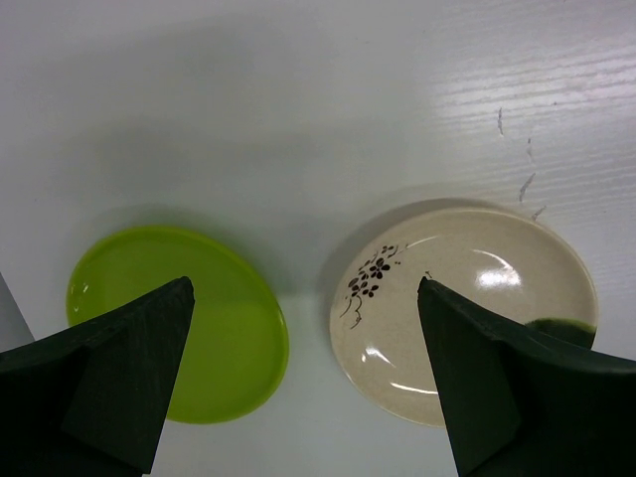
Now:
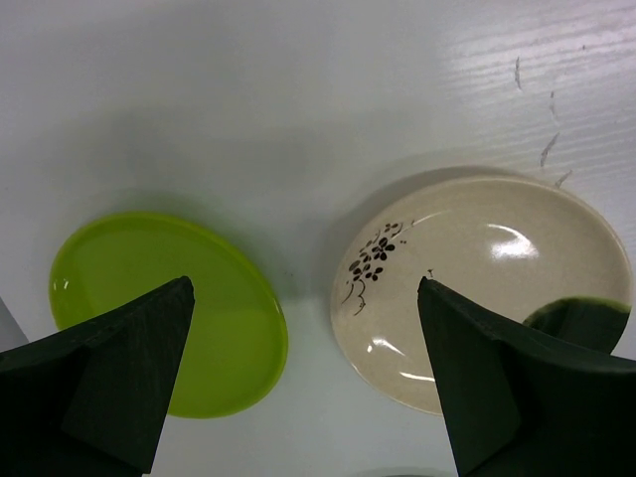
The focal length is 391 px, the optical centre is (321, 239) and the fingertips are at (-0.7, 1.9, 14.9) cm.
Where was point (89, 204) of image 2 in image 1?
[105, 220]
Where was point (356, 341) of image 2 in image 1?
[351, 353]
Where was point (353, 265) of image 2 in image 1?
[352, 282]
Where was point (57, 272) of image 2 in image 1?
[74, 283]
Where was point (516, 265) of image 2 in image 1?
[497, 287]
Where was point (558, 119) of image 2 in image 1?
[534, 162]
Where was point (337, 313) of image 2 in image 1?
[335, 326]
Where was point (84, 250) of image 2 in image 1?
[101, 263]
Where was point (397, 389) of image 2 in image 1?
[389, 399]
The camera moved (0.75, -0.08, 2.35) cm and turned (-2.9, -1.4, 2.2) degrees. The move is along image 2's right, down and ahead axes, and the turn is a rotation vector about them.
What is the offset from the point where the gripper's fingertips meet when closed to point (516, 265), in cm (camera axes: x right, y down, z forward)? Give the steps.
In image 1: (497, 287)
Lens distortion: small
Corrected for the turn = (497, 287) rotated by (2.9, 1.4, -2.2) degrees = (509, 260)
Parallax in x = 509 - 516 = -7 px, too small to triangulate
Depth by eye ~ 20.5 cm
Right of the camera = (x - centre x) * depth / focal length = (516 - 321) * 20.5 / 391 = 10.2 cm
Down from the camera = (y - centre y) * depth / focal length = (265 - 239) * 20.5 / 391 = 1.4 cm
Offset = (right, down, depth) - fingertips = (10.2, 1.4, 20.5) - (-0.7, 1.9, 14.9) = (10.9, -0.5, 5.6) cm
If I closed now, would that point be between the fingertips? no
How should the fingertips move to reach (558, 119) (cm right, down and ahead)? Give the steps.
In image 1: (534, 162)
Lens distortion: small, but the parallax is too slight for a reliable depth
Depth by eye ~ 17.6 cm
Right of the camera = (x - centre x) * depth / focal length = (558 - 321) * 17.6 / 391 = 10.7 cm
Down from the camera = (y - centre y) * depth / focal length = (119 - 239) * 17.6 / 391 = -5.4 cm
Offset = (right, down, depth) - fingertips = (10.7, -5.4, 17.6) - (-0.7, 1.9, 14.9) = (11.4, -7.3, 2.7) cm
If I closed now, would that point be between the fingertips? no
